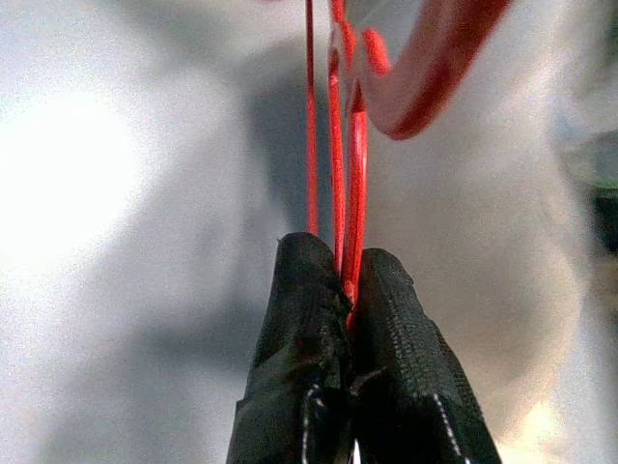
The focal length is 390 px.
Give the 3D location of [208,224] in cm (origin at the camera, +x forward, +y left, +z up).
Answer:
(21.8, 5.4, 0.4)

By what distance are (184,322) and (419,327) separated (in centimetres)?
15.1

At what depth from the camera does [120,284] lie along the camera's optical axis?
0.608 feet

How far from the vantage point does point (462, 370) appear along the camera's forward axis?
0.212 ft

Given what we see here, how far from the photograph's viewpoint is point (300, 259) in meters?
0.077

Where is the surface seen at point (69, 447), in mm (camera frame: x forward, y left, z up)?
(142, 85, -77)

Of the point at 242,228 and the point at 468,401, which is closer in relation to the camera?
the point at 468,401

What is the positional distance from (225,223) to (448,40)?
0.182 metres

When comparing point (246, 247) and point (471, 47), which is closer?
point (471, 47)

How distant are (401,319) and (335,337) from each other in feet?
0.041

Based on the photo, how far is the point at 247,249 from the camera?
224 mm

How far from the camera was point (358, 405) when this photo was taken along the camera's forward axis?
0.062 m

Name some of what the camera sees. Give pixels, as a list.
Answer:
- thin red wire hanger [340,174]

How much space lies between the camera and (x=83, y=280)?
0.176m

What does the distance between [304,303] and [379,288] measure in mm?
16

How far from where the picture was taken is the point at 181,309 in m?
0.194

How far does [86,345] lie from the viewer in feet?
0.534

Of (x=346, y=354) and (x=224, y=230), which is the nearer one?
(x=346, y=354)
